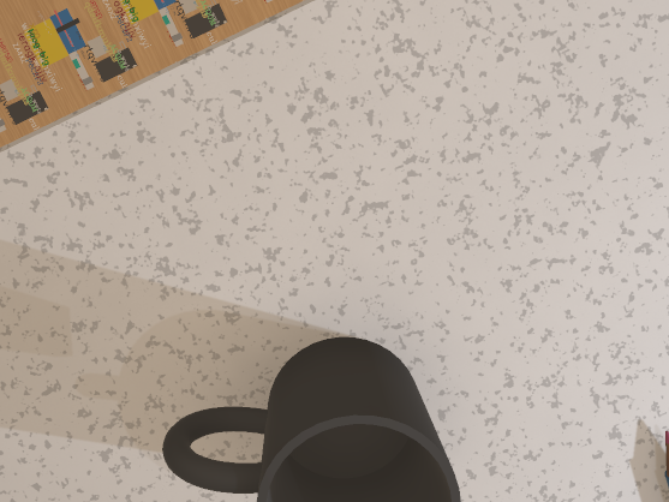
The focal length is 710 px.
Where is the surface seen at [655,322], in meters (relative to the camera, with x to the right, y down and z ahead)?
(0.138, 0.031, 0.310)

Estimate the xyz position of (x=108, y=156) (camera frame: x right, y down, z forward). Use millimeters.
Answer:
(-92, -38, 286)

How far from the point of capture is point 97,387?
30.4 cm

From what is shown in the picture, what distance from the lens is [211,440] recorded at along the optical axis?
0.31m

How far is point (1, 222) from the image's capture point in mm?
289

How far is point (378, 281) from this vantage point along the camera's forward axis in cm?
30.1

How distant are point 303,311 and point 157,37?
3.150ft

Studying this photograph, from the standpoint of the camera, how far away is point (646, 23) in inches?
11.28

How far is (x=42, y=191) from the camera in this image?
0.29 metres

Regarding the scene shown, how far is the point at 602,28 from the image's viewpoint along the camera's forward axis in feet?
0.94

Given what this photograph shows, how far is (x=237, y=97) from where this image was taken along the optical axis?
0.28 metres
